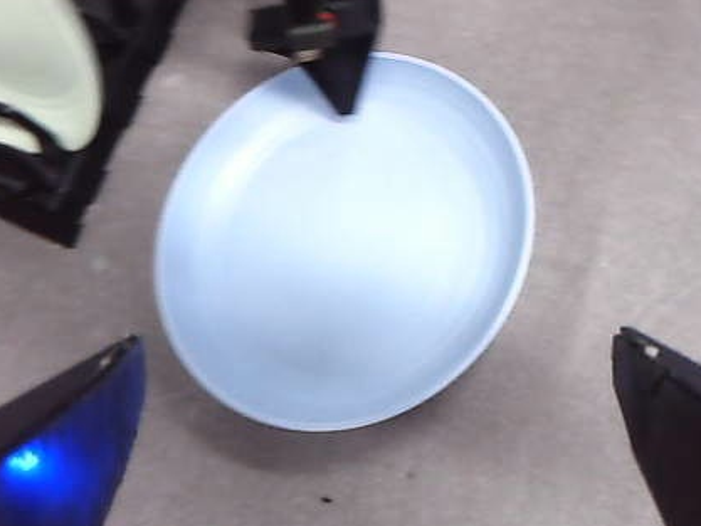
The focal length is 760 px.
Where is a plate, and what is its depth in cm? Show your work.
Pixel: (343, 256)
Opposite edges: (202, 383), (486, 99)
Size in the image = √((486 − 202)² + (383 − 99)²) = 402 px
Real size ≈ 20.0 cm
Distance from the camera = focal length × real size / size in the image = 760 × 20.0 / 402 = 37.8 cm
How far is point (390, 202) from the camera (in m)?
0.402
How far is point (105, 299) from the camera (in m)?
0.442
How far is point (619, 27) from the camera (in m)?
0.399
